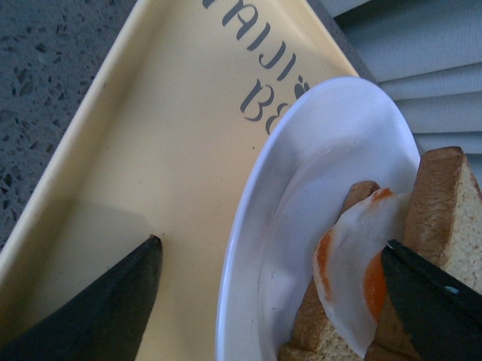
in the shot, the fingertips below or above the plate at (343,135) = below
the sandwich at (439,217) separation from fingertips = 9 cm
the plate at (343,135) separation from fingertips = 9 cm
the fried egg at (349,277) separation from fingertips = 6 cm
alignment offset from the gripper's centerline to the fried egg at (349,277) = 4 cm to the right, then 4 cm down
